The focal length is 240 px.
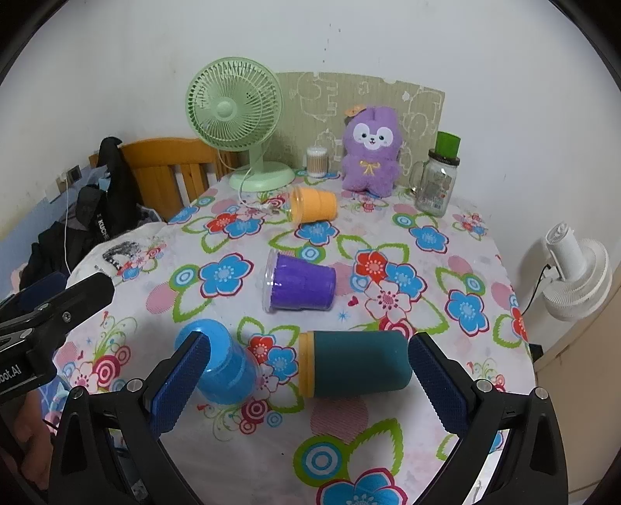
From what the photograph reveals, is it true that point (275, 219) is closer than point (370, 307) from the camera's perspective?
No

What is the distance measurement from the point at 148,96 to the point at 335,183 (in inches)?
30.50

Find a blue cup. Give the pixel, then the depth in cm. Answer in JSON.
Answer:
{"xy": [227, 365], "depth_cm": 17.5}

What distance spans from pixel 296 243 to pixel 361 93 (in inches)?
16.47

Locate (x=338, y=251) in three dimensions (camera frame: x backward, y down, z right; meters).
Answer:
(-0.386, -0.023, 0.048)

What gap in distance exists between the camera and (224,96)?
356mm

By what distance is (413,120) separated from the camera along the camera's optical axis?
471mm

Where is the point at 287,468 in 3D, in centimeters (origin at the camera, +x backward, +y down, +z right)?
(-16.3, 18.9, -2.0)

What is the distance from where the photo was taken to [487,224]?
1.871ft

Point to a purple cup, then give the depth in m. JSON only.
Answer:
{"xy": [299, 284], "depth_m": 0.262}

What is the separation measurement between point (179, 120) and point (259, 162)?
39.5 cm

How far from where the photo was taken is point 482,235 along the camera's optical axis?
43.7cm

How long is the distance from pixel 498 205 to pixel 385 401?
2.131 ft

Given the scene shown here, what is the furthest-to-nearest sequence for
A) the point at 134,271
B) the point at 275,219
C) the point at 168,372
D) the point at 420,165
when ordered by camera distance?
1. the point at 420,165
2. the point at 275,219
3. the point at 134,271
4. the point at 168,372

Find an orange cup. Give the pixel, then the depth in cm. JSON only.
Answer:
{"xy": [313, 204], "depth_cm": 39.9}

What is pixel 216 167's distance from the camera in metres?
0.67

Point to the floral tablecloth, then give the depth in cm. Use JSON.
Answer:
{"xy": [388, 439], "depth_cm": 18.1}

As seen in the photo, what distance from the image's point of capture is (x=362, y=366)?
0.19 m

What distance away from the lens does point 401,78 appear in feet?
1.34

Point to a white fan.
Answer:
[575,272]

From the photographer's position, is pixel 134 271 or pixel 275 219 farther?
pixel 275 219

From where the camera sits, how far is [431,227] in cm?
44.5
